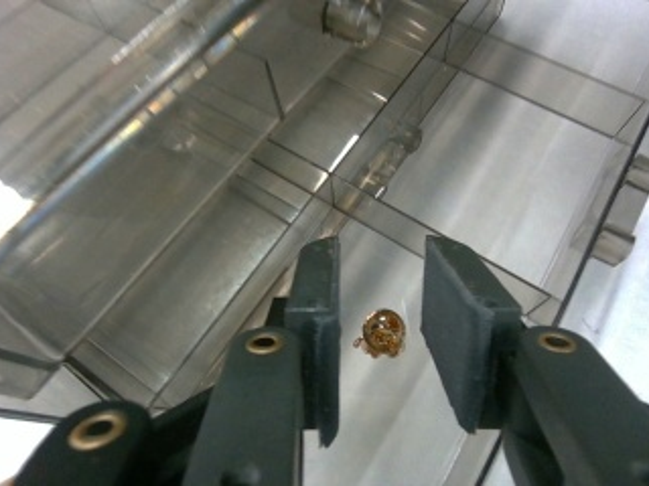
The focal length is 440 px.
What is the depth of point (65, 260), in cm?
7.5
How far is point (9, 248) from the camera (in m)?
0.06
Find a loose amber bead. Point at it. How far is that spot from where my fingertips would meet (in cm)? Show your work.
Where the fingertips would meet: at (384, 272), depth ~ 11.4 cm
Loose amber bead: at (384, 333), depth ~ 10.5 cm
Ahead = object depth - fingertip depth = 10.5 - 11.4 = -0.9 cm
Right of the fingertips ~ -0.1 cm
Down from the fingertips ~ 1.4 cm
Distance = sqrt(ahead**2 + right**2 + down**2) = sqrt((-0.9)**2 + (-0.1)**2 + 1.4**2) = 1.7 cm
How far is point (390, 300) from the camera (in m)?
0.16
